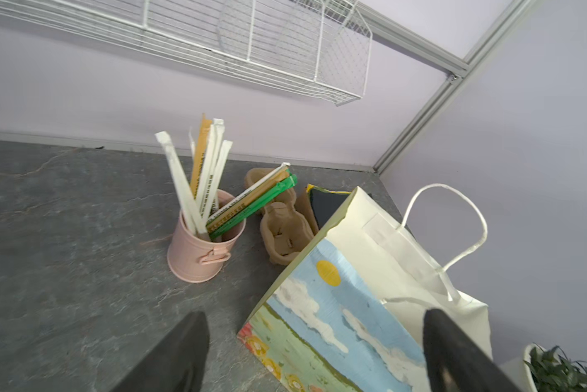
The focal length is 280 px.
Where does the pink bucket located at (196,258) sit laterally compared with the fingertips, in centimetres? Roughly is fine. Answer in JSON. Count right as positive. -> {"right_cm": -16}
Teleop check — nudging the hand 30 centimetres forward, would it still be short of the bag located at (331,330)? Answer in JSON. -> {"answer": false}
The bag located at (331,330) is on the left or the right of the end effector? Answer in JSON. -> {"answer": "right"}
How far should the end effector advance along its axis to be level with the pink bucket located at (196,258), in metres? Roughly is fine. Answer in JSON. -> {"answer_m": 0.25}
